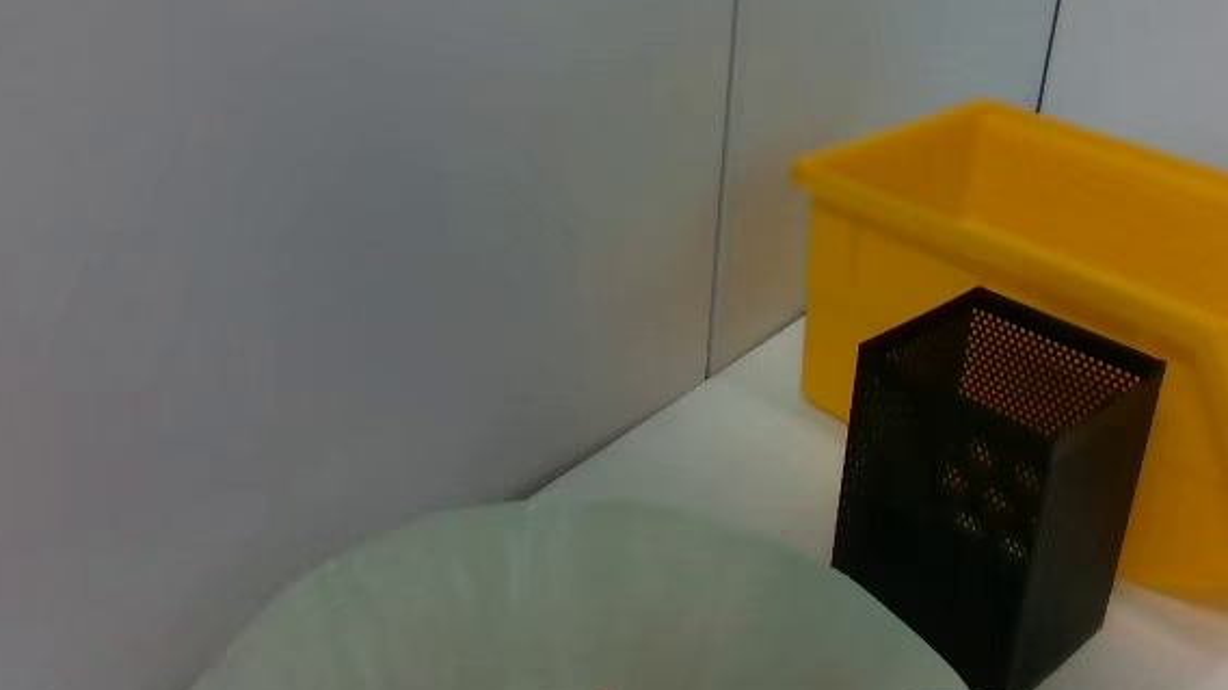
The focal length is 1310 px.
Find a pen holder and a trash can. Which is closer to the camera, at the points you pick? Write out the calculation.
Pen holder: at (993, 489), depth ≈ 40.5 cm
Trash can: at (1075, 243), depth ≈ 60.1 cm
Depths: 40.5 < 60.1
Closer to the camera: pen holder
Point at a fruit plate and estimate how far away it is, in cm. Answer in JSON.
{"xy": [385, 611], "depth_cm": 40.3}
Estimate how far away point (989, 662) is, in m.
0.426
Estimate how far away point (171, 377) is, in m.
0.370
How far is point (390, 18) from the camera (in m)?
0.395
